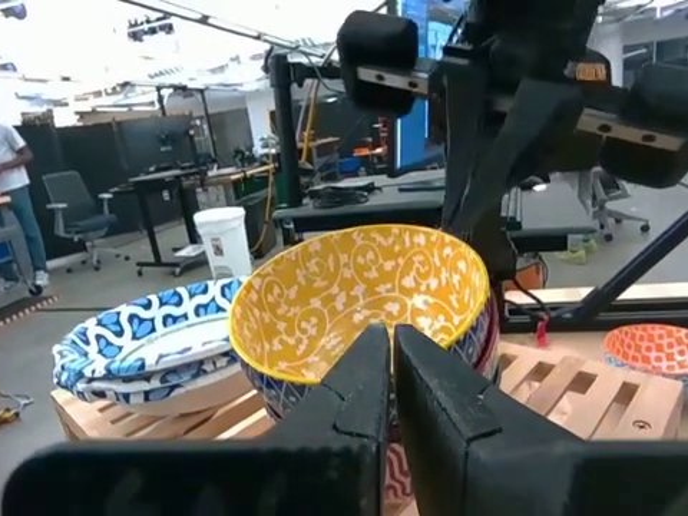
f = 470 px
**Question:** Is the spot at column 6, row 220 nearer the camera than the spot at column 424, row 424 is? Return a boolean.
**Answer:** false

**Question:** Can you estimate how far the spot at column 478, row 68 is from the spot at column 93, row 369? Reply in plain English.
**Answer:** Looks like 28.8 cm.

**Question:** I want the depth gap: how far behind the spot at column 601, row 83 is the spot at column 50, row 294? Reply in plain English.
**Answer:** About 398.5 cm further away.

**Question:** What depth would a depth sensor at the camera report for the spot at column 93, row 369? Reply in plain English.
**Answer:** Close to 29.9 cm.

**Question:** Please estimate how far the spot at column 601, row 83 lies from the spot at column 374, row 254. Reply in plain English.
**Answer:** Just about 12.9 cm.

**Question:** What's the spatial distance between the spot at column 424, row 424 and the spot at column 6, row 220? Reply in plain English.
**Answer:** 507.8 cm or so.

**Question:** Guess how far the spot at column 478, row 68 is from the lens. Reply in plain English.
**Answer:** It's about 21.4 cm away.

**Question:** What depth does the camera see the spot at column 374, row 254 at? Reply in plain English.
**Answer:** Depth: 21.5 cm.

